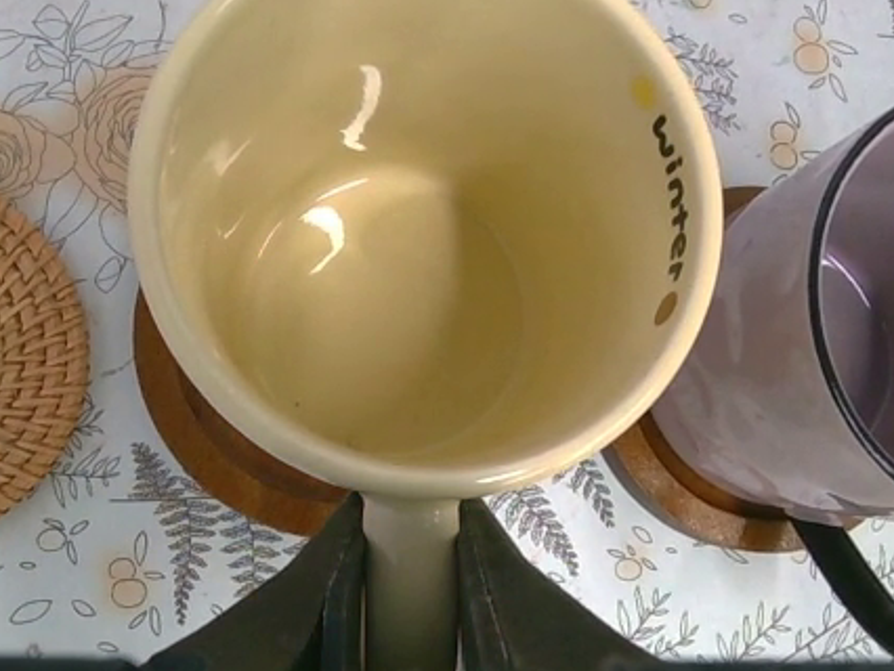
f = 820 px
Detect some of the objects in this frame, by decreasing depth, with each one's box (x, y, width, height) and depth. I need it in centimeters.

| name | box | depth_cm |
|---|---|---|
| brown wooden coaster | [606, 187, 196, 364] | 23.1 |
| brown wooden coaster | [134, 294, 212, 243] | 21.0 |

